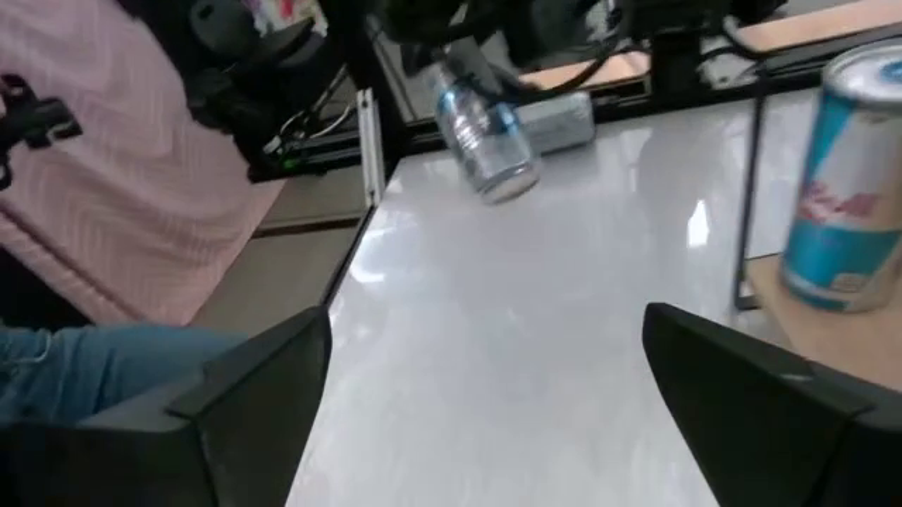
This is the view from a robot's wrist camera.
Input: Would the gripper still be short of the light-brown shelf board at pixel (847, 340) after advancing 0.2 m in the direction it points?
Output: no
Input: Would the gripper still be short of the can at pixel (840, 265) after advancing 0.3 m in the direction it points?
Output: no
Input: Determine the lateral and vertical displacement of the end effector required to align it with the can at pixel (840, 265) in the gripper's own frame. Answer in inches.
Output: 7.7 in to the right, 1.3 in down
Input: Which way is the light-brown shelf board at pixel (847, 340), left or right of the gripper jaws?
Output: right
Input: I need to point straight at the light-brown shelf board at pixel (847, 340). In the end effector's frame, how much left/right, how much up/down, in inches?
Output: 8.2 in to the right, 3.0 in down
